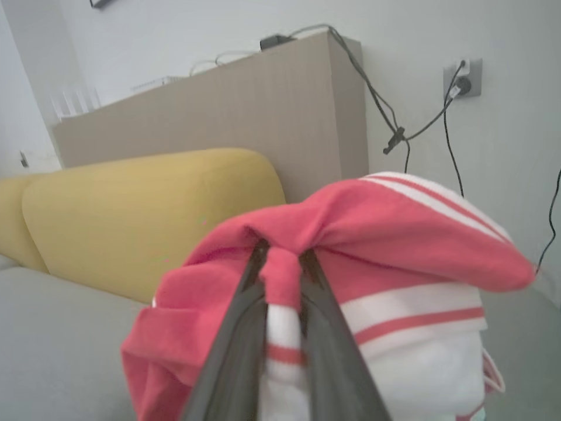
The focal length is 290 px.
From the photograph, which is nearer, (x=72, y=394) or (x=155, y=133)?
(x=72, y=394)

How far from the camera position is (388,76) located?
837mm

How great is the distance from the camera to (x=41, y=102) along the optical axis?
1474 millimetres

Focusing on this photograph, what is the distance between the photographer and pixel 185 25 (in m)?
1.109

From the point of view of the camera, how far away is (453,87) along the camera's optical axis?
2.518 feet

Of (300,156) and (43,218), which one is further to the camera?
(43,218)

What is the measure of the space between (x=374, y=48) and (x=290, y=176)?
0.465 metres

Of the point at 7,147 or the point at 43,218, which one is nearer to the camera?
the point at 43,218

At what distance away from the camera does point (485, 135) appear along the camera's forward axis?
77.1 cm

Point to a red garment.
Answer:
(375, 234)

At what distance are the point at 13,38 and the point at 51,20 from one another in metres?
0.233

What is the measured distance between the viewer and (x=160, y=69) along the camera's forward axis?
124.2cm

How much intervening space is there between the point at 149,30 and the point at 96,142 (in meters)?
0.564

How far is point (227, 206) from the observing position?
56.9cm

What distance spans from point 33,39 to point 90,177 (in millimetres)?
1163

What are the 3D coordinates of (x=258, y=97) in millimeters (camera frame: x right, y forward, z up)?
(-61, 756, 301)

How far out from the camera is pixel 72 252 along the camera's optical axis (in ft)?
3.381

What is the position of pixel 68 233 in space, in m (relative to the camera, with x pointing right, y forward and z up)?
(-0.756, 1.003, -0.080)
